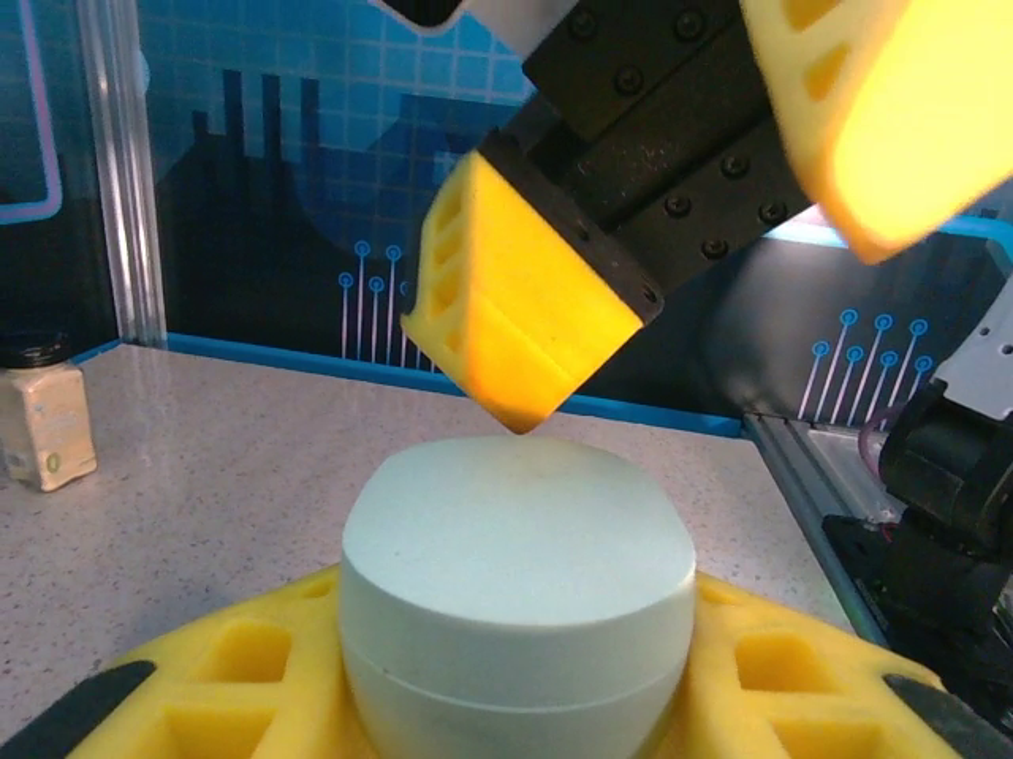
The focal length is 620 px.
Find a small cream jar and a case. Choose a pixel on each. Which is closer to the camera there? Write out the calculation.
Small cream jar: pixel (45, 424), depth ~ 41.1 cm
Case: pixel (519, 593), depth ~ 6.0 cm
Depths: 6.0 < 41.1
Closer: case
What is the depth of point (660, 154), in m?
0.144
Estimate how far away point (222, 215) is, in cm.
70.4
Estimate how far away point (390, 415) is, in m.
0.604
